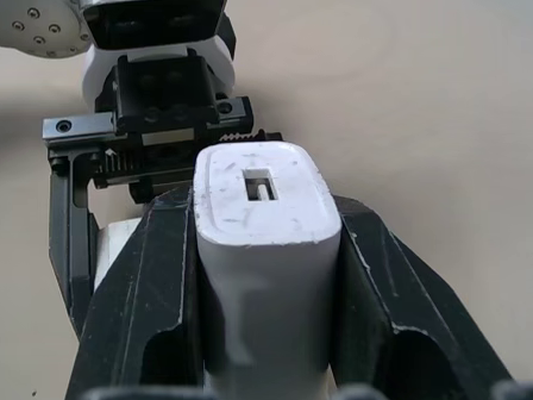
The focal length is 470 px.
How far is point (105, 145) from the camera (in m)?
0.171
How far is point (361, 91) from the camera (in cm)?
30.3
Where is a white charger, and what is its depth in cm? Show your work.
Pixel: (267, 219)
Edges: (211, 286), (332, 286)
Span in the image = 332 - 211 = 121 px
Actual span: about 1.8 cm
Distance from the camera = focal length * actual span / span in the image = 470 * 1.8 / 121 = 7.0 cm
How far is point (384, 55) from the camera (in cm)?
34.0
